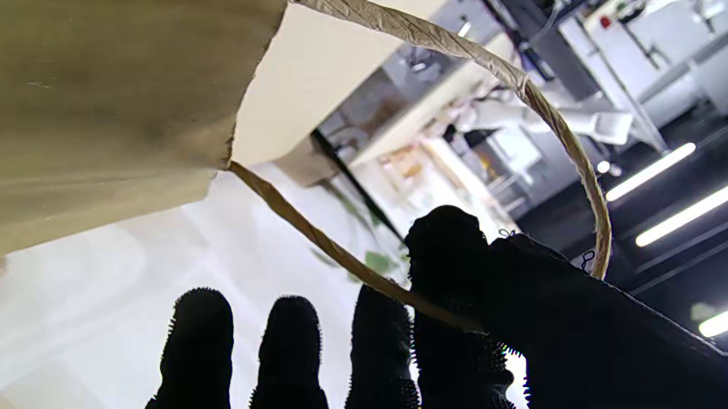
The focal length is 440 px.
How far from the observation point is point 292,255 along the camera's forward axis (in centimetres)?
79.2

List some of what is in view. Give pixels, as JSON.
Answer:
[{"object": "handle", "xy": [537, 105]}]

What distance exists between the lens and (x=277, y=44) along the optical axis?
0.51 metres

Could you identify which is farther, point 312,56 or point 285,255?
point 285,255

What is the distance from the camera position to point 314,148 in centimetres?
106.6

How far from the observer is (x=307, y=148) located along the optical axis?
104.9 centimetres

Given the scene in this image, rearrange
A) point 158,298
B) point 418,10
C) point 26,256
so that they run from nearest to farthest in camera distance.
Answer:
1. point 26,256
2. point 158,298
3. point 418,10

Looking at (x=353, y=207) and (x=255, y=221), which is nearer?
(x=255, y=221)

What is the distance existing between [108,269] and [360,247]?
0.50m

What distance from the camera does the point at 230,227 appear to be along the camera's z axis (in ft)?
2.41

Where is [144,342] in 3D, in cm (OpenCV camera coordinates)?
(-25.0, 15.8, 51.1)

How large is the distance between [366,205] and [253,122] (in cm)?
44.5

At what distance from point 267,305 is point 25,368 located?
311 mm

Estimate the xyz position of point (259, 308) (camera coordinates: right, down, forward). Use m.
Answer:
(-0.154, 0.157, 0.662)

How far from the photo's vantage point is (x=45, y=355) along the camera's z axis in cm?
43.2

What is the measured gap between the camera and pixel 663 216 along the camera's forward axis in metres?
3.42

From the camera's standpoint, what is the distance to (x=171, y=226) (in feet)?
2.14

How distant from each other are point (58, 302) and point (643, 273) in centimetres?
400.6
